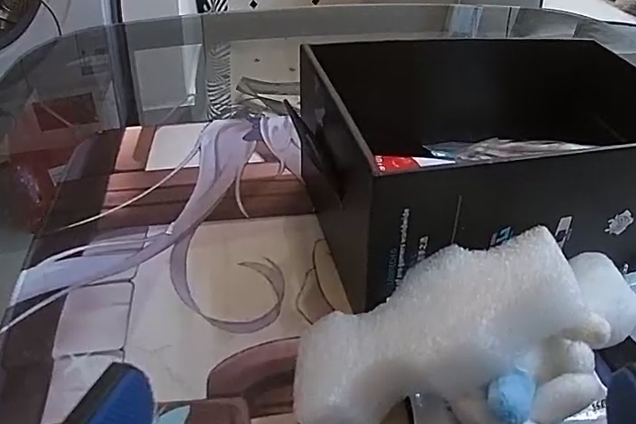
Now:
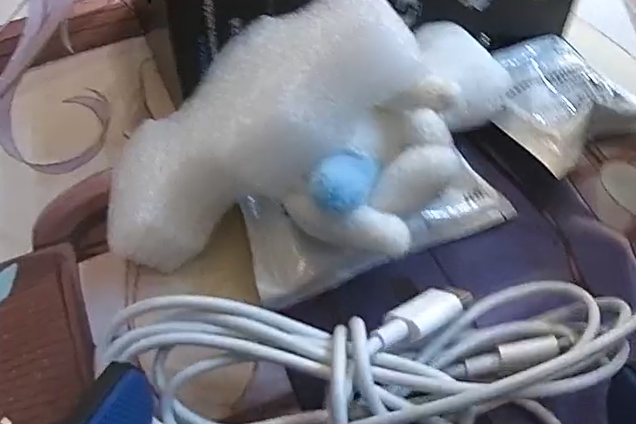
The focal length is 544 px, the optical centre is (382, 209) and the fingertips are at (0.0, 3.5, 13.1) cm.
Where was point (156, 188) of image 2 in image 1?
[349, 377]
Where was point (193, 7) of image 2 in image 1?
[392, 224]
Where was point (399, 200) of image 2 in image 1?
[551, 415]
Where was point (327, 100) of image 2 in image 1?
[510, 333]
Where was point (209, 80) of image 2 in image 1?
[403, 293]
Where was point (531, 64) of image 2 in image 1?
out of view
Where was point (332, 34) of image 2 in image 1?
[522, 282]
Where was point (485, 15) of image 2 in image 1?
[621, 238]
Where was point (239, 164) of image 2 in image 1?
[430, 373]
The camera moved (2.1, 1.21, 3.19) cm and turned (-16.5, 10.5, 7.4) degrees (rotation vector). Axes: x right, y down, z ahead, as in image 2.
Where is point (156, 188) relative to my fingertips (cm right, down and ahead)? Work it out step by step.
Match in image 1: (349, 377)
Lens distortion: too large to triangulate
Depth: about 12.7 cm
Right of the camera: about -5.6 cm
Down from the camera: about -0.5 cm
From the fingertips = (right, down, depth) - fingertips = (-5.6, -0.5, 12.7) - (0.0, 3.5, 13.1) = (-5.6, -4.0, -0.4) cm
Between the fingers? no
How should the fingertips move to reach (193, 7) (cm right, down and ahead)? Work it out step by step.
Match in image 1: (392, 224)
Lens distortion: too large to triangulate
Depth: about 13.7 cm
Right of the camera: about -5.2 cm
Down from the camera: about -5.6 cm
From the fingertips = (right, down, depth) - fingertips = (-5.2, -5.6, 13.7) - (0.0, 3.5, 13.1) = (-5.2, -9.1, 0.6) cm
Between the fingers? no
